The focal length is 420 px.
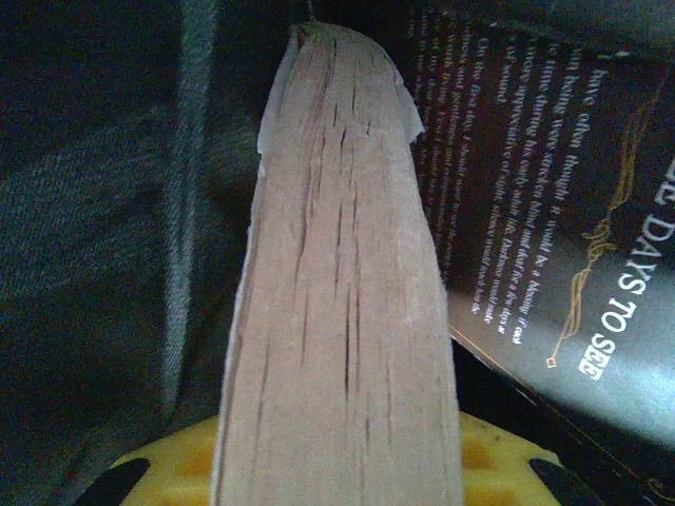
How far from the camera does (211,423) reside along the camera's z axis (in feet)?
0.246

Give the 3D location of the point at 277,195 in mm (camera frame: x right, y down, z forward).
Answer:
(-10, -10, 69)

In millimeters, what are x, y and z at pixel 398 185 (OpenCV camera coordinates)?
(11, -13, 75)

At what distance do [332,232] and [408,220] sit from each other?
0.014 m

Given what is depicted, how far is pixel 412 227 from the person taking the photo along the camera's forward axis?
0.232 feet

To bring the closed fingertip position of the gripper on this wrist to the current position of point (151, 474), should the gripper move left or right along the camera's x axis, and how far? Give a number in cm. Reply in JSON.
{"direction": "left", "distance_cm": 2.8}

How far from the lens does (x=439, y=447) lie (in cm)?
5.4

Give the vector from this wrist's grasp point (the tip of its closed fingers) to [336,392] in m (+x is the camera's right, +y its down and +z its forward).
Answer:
(-0.001, -0.017, -0.038)

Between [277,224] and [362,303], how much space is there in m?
0.018

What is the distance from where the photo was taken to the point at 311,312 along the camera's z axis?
6.1 centimetres

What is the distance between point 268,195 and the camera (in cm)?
6.8

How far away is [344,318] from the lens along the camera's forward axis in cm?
6.1

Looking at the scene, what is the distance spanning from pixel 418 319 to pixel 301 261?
2.0 cm

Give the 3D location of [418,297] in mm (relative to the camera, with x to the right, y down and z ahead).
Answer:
(12, 6, 64)

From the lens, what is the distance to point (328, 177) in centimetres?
7.2

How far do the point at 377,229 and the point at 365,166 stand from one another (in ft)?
0.044

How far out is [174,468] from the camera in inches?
2.42

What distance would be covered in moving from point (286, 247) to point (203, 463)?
0.038 metres

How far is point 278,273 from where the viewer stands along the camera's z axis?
0.063m

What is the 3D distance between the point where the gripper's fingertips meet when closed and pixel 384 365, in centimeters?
4.1

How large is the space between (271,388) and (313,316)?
0.038 ft
